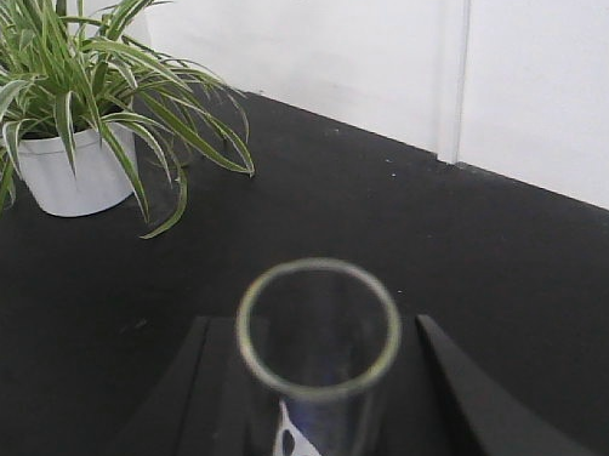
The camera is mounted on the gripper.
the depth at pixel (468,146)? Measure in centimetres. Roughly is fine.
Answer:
roughly 84 centimetres
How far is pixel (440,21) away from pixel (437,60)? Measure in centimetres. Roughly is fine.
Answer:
roughly 5 centimetres
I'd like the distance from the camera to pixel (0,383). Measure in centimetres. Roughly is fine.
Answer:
roughly 59 centimetres
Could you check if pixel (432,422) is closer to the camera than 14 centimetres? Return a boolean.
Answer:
true
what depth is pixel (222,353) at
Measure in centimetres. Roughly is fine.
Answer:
roughly 11 centimetres
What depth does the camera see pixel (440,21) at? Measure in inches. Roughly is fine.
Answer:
roughly 30 inches
